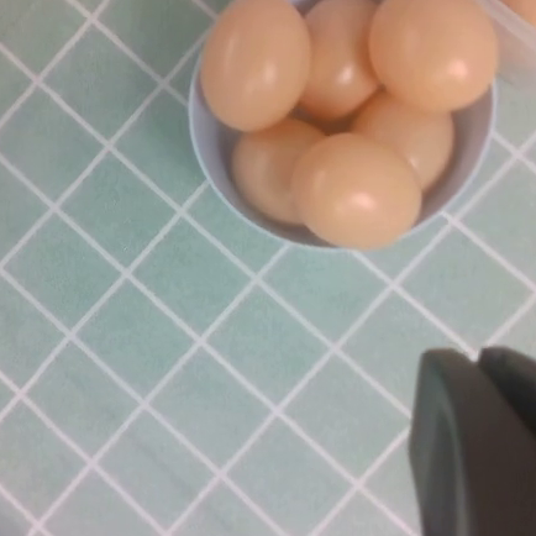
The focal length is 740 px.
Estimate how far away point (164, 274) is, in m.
0.356
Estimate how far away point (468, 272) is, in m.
0.337
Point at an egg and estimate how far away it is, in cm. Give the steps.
Position in the image: (258, 45)
Edges: (205, 42), (305, 82)
Span in the image = √((305 - 205)² + (82 - 42)²) = 108 px
True span ≈ 4.2 cm
Depth = focal length × true span / span in the image = 740 × 4.2 / 108 = 28.8 cm
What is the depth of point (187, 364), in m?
0.353
